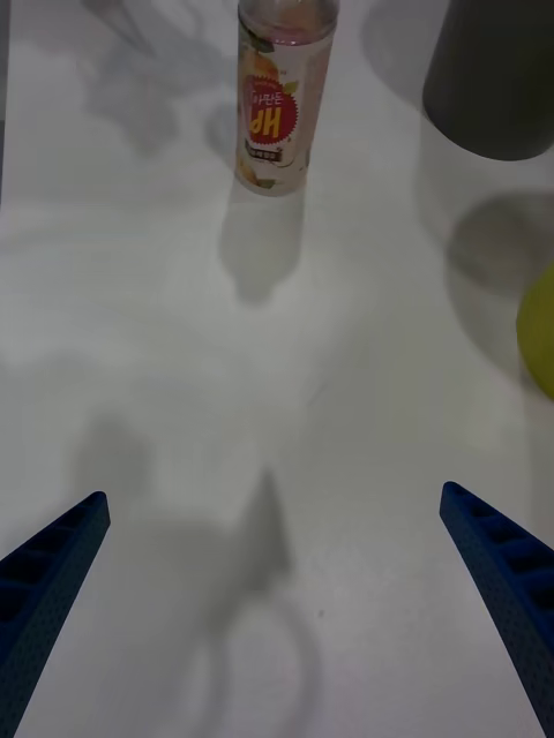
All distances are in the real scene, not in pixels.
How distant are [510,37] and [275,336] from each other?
31.2 centimetres

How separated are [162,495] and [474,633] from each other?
0.223 meters

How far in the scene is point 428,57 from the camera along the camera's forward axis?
0.519 metres

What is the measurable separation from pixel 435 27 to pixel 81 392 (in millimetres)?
589

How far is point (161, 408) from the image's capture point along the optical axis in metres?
0.316

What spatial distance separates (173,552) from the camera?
0.929 ft

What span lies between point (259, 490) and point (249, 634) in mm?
86

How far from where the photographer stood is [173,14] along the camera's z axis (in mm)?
477

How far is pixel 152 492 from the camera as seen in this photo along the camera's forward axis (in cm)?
29.6

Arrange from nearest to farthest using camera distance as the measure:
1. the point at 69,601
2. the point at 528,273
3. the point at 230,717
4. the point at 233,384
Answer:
the point at 69,601
the point at 230,717
the point at 233,384
the point at 528,273

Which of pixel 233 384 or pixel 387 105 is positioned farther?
pixel 387 105

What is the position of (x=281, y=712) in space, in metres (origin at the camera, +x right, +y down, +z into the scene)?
(0.005, 0.198, 0.260)

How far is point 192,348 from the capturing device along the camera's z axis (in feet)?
1.106

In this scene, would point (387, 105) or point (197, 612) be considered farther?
point (387, 105)

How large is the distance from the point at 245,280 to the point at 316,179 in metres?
0.136

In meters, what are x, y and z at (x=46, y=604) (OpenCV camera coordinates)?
(-0.051, 0.053, 0.101)

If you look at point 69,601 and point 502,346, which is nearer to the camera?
point 69,601

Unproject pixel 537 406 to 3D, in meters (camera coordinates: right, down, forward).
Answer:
(0.212, 0.027, 0.360)

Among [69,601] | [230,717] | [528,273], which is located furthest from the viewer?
[528,273]

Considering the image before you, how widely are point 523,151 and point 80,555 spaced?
0.538 m

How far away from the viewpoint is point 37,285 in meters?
0.341

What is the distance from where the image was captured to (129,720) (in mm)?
248

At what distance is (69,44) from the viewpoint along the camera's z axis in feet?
1.463
